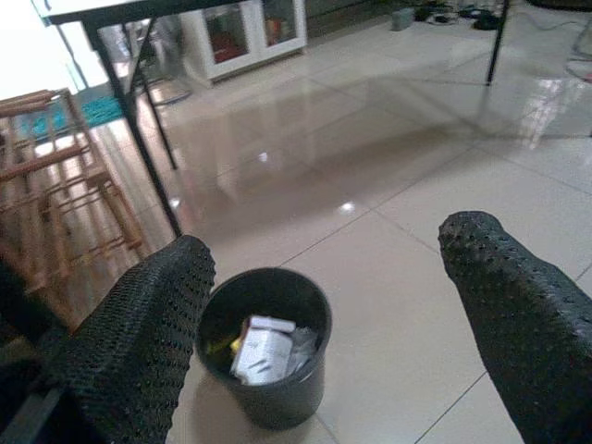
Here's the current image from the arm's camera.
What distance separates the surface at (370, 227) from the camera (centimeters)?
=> 113.0 cm
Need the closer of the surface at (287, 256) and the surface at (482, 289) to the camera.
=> The surface at (482, 289)
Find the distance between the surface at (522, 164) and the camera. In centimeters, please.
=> 127.0 cm
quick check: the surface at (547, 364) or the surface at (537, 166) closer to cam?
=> The surface at (547, 364)
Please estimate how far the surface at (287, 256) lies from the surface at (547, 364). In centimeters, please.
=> 102.3 cm
